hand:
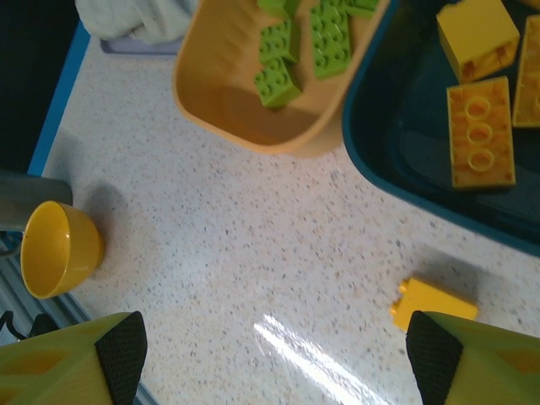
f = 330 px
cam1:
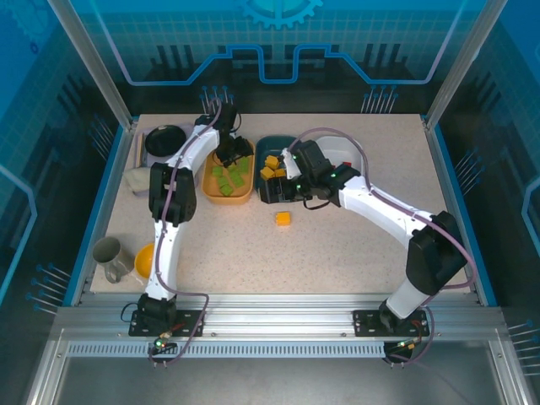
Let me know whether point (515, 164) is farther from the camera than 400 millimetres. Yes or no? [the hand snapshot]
no
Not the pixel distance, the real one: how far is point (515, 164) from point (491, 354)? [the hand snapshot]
183 millimetres
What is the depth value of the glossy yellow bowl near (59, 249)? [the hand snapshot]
423 millimetres
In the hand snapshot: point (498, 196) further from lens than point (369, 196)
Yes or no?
no
